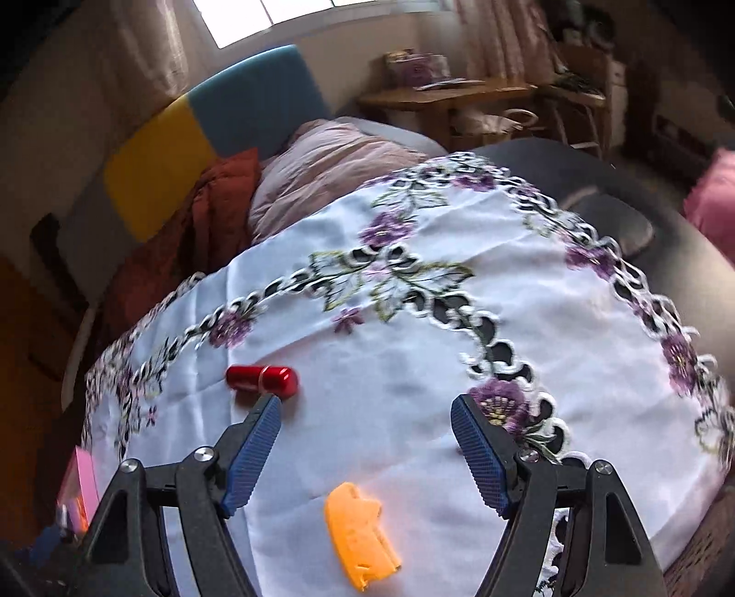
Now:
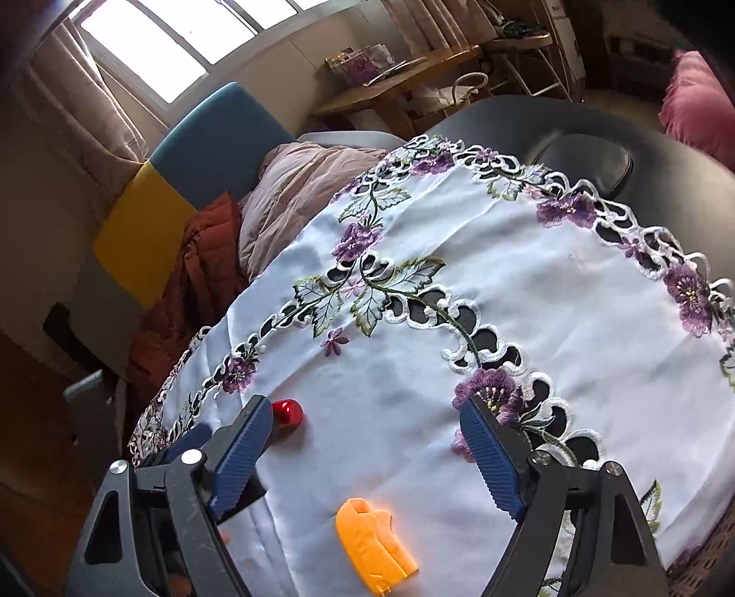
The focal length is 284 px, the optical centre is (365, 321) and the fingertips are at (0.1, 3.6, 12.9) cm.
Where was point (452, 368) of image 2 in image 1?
[467, 372]
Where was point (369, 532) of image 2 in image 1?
[363, 520]
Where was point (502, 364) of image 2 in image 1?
[515, 378]
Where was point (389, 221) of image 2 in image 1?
[424, 220]
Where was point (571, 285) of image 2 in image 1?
[585, 325]
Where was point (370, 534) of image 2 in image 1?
[363, 523]
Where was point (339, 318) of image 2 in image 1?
[356, 298]
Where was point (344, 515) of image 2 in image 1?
[337, 499]
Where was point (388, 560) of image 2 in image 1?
[379, 553]
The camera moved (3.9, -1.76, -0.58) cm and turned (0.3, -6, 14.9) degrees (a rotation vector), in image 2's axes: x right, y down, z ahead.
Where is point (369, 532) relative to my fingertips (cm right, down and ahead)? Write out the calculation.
Match in image 1: (363, 520)
Lens distortion: too large to triangulate
Depth by eye: about 13.3 cm
Right of the camera: about 0.2 cm
Down from the camera: about 12.4 cm
From the fingertips = (right, down, depth) - fingertips = (0.2, 12.4, 13.3) - (0.1, 3.6, 12.9) = (0.1, 8.8, 0.4) cm
Between the fingers? no
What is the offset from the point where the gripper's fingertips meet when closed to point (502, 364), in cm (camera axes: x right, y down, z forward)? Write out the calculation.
Match in image 1: (515, 378)
Lens distortion: too large to triangulate
Depth by eye: about 16.7 cm
Right of the camera: about 8.8 cm
Down from the camera: about 2.8 cm
From the fingertips = (right, down, depth) - fingertips = (8.8, 2.8, 16.7) - (0.1, 3.6, 12.9) = (8.7, -0.8, 3.8) cm
Between the fingers? no
